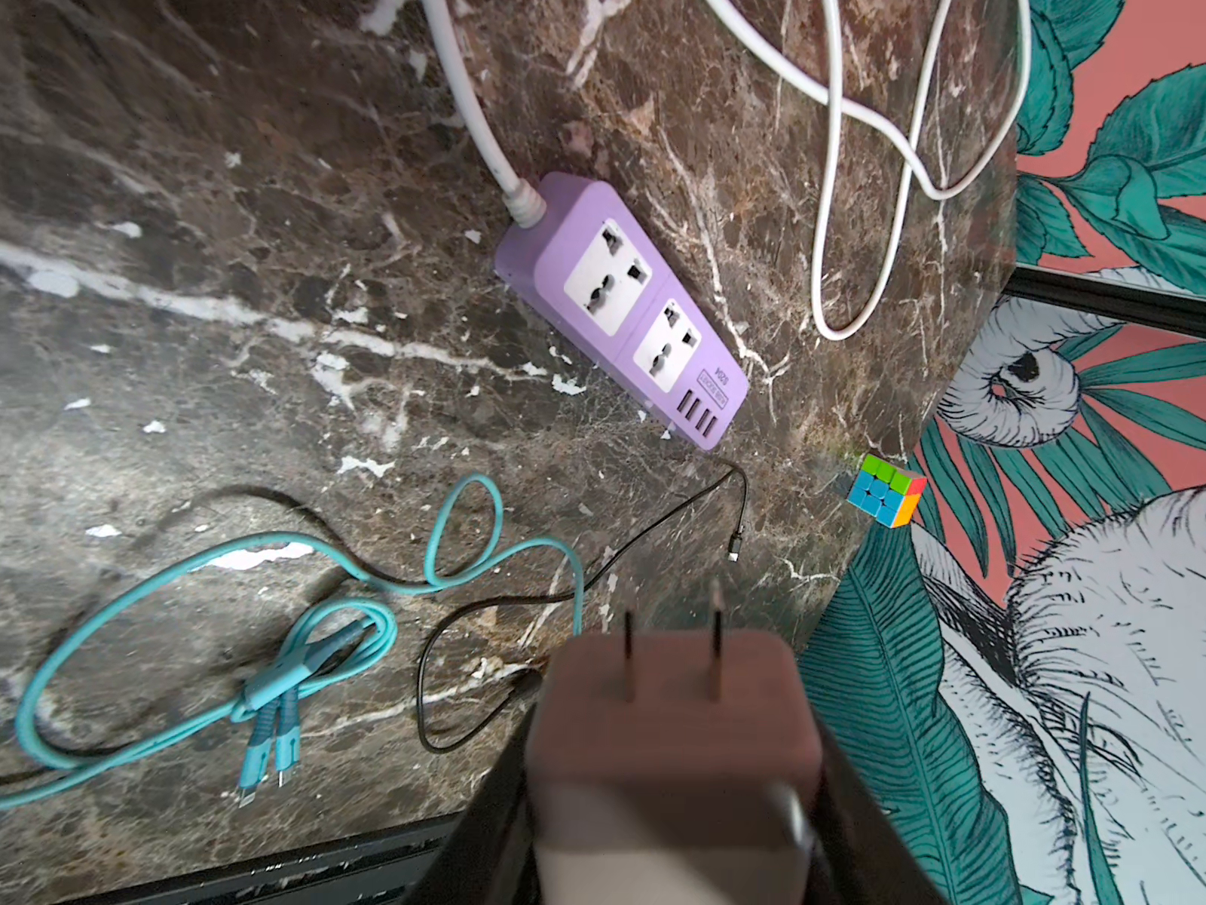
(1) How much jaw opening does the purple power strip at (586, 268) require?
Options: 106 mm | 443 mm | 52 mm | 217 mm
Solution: 52 mm
